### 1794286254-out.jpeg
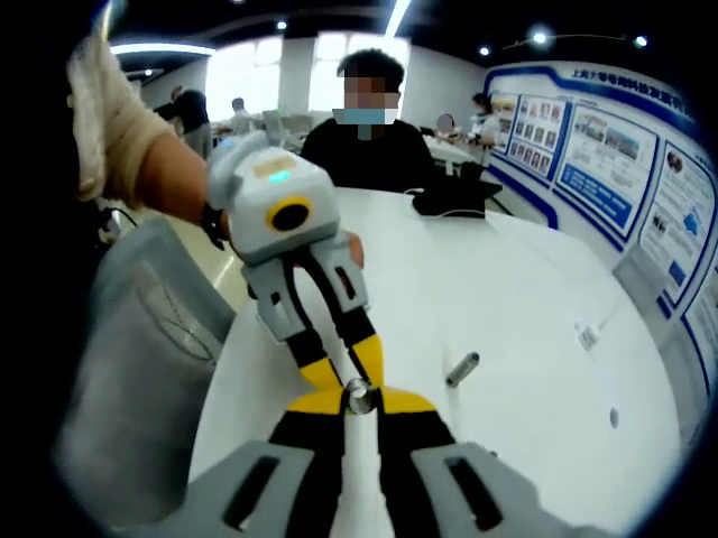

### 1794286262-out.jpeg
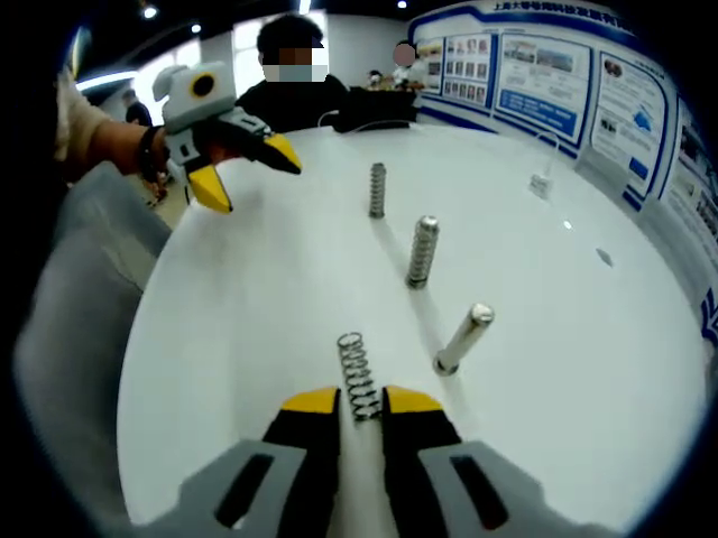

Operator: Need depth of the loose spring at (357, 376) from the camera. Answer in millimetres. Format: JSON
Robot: {"value_mm": 123}
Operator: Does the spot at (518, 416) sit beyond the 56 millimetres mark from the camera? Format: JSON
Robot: {"value": true}
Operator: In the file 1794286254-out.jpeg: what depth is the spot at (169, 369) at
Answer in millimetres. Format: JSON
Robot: {"value_mm": 195}
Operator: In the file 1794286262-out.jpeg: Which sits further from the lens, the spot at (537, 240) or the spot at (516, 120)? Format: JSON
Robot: {"value": "spot at (516, 120)"}
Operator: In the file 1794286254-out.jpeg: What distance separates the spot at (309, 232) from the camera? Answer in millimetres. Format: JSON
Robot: {"value_mm": 158}
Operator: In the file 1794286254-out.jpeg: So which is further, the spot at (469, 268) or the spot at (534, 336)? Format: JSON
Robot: {"value": "spot at (469, 268)"}
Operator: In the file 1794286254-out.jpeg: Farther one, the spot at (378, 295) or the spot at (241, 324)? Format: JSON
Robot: {"value": "spot at (378, 295)"}
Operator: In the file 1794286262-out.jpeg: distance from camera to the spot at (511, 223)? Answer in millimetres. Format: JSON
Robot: {"value_mm": 242}
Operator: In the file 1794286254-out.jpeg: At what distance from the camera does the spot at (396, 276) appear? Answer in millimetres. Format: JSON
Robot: {"value_mm": 368}
